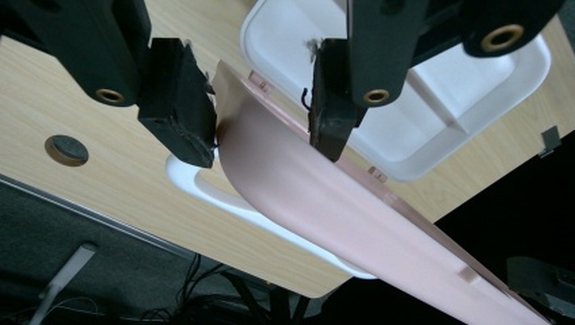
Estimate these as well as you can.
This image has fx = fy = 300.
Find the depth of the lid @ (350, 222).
8.1 centimetres
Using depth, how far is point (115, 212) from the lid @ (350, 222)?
46.4 centimetres
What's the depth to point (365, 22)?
4.9 centimetres
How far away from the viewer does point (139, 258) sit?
149.0 centimetres
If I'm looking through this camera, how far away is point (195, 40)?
31.5 centimetres
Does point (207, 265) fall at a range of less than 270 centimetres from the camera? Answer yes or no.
yes
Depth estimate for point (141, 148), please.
38.4 centimetres
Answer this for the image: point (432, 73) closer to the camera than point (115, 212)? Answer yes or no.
yes
